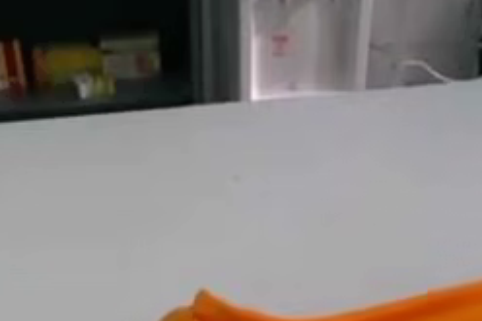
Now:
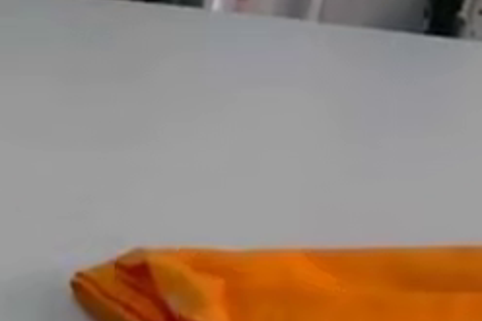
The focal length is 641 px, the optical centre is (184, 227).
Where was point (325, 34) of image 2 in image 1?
[437, 104]
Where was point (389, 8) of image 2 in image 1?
[443, 17]
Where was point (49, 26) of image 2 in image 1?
[57, 180]
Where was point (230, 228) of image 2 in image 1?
out of view
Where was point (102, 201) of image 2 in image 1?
out of view
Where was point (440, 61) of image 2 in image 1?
out of view
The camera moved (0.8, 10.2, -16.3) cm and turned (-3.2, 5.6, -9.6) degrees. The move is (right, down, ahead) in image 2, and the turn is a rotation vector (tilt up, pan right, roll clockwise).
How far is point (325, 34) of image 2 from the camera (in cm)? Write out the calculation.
In image 1: (437, 104)
Lens distortion: small
With the camera's turn undone = (437, 104) rotated by (3.2, -5.6, 9.6) degrees = (389, 109)
Disparity in y = 109 - 34 = 75 px
Pixels from centre = 109 - 227 = -118 px
Depth = (focal length * move down - pixels from centre * move ahead) / disparity = (641 * 10.2 - (-118) * (-16.3)) / 75 = (6538.2 - 1923.4) / 75 = 4614.8 / 75 = 61.5 cm
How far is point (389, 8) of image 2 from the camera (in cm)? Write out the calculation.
In image 1: (443, 17)
Lens distortion: small
With the camera's turn undone = (443, 17) rotated by (3.2, -5.6, 9.6) degrees = (410, 26)
Disparity in x = 410 - 389 = 21 px
Pixels from centre = 410 - 184 = 226 px
Depth = (focal length * move right - pixels from centre * move ahead) / disparity = (641 * 0.8 - 226 * (-16.3)) / 21 = (512.8 - (-3683.8)) / 21 = 4196.6 / 21 = 199.8 cm
